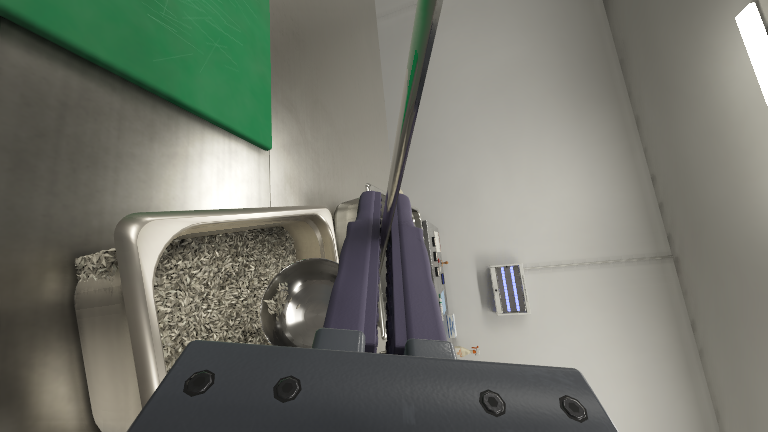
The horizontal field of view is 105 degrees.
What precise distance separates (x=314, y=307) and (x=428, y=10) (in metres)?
0.277

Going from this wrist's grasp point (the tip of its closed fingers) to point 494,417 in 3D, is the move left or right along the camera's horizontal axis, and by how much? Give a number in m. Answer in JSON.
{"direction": "right", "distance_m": 0.019}

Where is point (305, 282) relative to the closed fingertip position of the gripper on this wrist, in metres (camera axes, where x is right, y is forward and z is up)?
(-0.077, 0.123, -0.071)

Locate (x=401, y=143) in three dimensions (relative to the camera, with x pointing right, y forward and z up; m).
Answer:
(0.005, 0.078, 0.019)

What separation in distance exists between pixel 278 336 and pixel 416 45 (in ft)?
0.861

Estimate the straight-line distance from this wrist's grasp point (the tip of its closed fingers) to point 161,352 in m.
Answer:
0.159

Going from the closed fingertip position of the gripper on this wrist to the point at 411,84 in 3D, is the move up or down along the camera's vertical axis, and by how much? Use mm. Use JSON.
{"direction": "up", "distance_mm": 22}

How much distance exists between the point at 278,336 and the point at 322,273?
66 mm

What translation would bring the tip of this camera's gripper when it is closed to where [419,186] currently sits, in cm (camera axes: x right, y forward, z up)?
(41.4, 330.4, 33.8)

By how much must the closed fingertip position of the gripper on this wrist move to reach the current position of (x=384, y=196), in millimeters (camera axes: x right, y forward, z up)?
(1, 563, 42)

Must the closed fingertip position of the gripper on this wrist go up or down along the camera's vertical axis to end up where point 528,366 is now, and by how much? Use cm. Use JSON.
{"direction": "down", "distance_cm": 3.7}

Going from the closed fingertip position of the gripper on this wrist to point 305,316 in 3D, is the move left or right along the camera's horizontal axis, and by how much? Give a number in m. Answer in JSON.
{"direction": "left", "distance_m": 0.075}

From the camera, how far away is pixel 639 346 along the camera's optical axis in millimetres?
2594

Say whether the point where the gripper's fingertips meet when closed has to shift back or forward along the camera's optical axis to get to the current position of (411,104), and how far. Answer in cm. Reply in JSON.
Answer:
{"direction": "back", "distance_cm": 10.2}

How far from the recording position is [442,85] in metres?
3.570

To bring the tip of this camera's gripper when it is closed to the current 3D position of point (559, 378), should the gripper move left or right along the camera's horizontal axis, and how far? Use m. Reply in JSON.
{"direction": "right", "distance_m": 0.035}

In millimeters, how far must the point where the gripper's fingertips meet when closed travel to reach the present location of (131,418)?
221

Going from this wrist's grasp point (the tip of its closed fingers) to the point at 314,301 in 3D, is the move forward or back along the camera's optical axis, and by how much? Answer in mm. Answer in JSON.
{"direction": "forward", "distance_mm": 122}

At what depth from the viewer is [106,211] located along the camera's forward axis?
0.243m

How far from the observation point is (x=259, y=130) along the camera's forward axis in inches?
16.35
